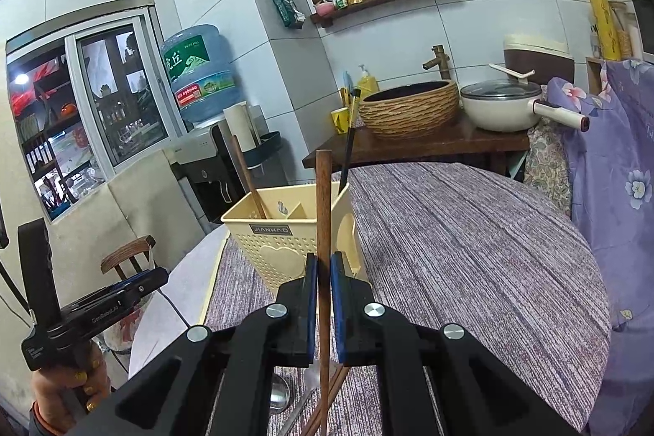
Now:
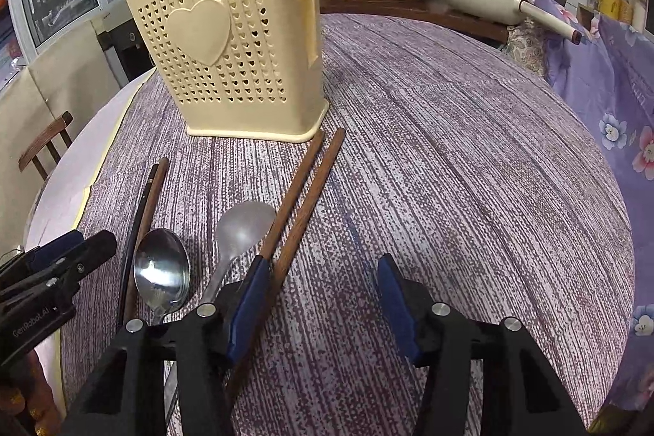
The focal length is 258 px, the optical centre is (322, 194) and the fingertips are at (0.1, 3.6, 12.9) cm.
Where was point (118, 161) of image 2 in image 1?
[222, 313]
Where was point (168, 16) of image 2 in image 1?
[261, 247]
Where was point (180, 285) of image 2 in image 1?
[283, 401]
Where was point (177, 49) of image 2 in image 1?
[268, 263]
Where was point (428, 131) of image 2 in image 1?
[436, 304]
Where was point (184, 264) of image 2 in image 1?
[286, 390]
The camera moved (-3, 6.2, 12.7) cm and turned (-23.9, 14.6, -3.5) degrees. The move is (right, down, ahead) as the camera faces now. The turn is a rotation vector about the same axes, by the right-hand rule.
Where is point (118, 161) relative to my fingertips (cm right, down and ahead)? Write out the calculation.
In image 1: (222, 313)
Lens distortion: too large to triangulate
Estimated depth ~ 21.3 cm
Right of the camera ~ -22.1 cm
Down from the camera ~ -3.5 cm
From the fingertips = (right, down, depth) - fingertips = (-22.1, -3.5, 21.3) - (0.1, 3.6, 12.9) = (-22.2, -7.1, 8.4) cm
Between the fingers? no
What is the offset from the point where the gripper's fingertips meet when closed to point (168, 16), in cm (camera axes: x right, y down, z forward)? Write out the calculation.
In image 1: (261, 247)
Lens distortion: too large to triangulate
Estimated depth ~ 12.0 cm
Right of the camera ~ -10.4 cm
Down from the camera ~ -12.1 cm
From the fingertips = (right, down, depth) - fingertips = (-10.4, -12.1, 12.0) - (0.1, 3.6, 12.9) = (-10.5, -15.7, -0.9) cm
Between the fingers? no
